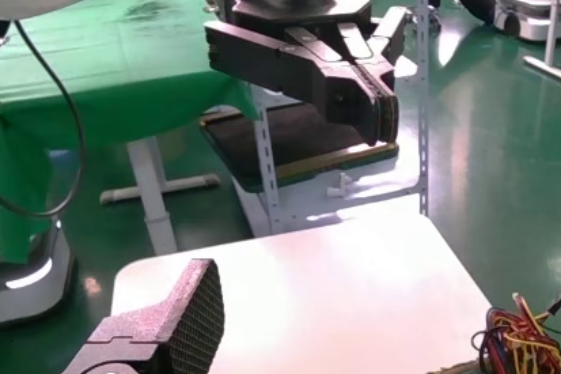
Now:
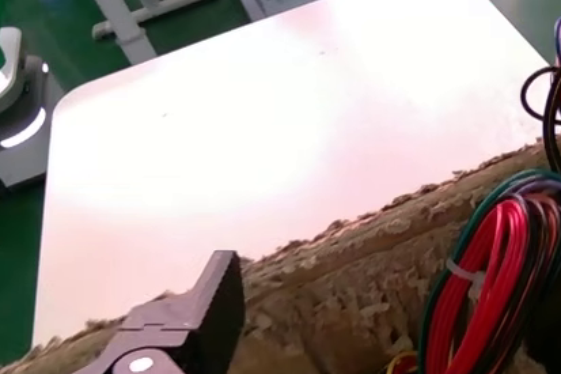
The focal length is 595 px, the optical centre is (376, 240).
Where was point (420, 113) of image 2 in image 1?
[396, 320]
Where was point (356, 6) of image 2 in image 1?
[354, 234]
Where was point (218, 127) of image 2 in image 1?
[246, 309]
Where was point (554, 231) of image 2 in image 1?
out of view
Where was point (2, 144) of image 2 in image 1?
[6, 285]
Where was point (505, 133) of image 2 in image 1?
[454, 343]
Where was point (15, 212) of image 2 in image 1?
out of view
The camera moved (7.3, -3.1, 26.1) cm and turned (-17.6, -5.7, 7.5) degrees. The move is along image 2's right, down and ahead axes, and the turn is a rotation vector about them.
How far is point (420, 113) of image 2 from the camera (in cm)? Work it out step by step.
Same point in image 1: (396, 320)
Lens distortion: small
Without the rotation = (396, 320) rotated by (17.6, 5.7, -7.5) degrees = (455, 129)
Shift in x = 455 - 420 = 35 px
Pixels from centre = 455 - 376 = 79 px
Depth = (focal length × move right - pixels from centre × move ahead) / shift = (595 × 7.3 - 79 × 26.1) / 35 = (4343.5 - 2061.9) / 35 = 2281.6 / 35 = 65.2 cm
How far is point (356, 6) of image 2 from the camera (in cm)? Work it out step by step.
Same point in image 1: (354, 234)
Lens distortion: small
Without the rotation = (354, 234) rotated by (17.6, 5.7, -7.5) degrees = (401, 44)
Shift in x = 401 - 356 = 45 px
Pixels from centre = 401 - 376 = 25 px
Depth = (focal length × move right - pixels from centre × move ahead) / shift = (595 × 7.3 - 25 × 26.1) / 45 = (4343.5 - 652.5) / 45 = 3691 / 45 = 82.0 cm
